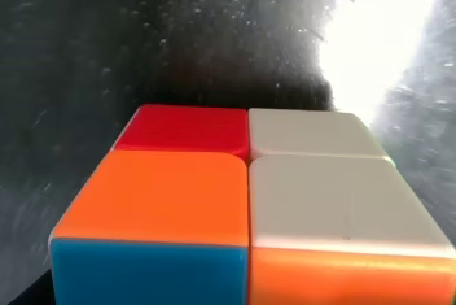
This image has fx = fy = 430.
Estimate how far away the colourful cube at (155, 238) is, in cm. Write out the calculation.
Physical span ≈ 2.7 cm
Endpoints: (51, 238), (248, 238)
Span in the image = 248 - 51 = 197 px
Distance from the camera = focal length × physical span / span in the image = 430 × 2.7 / 197 = 5.9 cm
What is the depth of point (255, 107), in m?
0.109
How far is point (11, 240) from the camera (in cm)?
12.3
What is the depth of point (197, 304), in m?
0.059
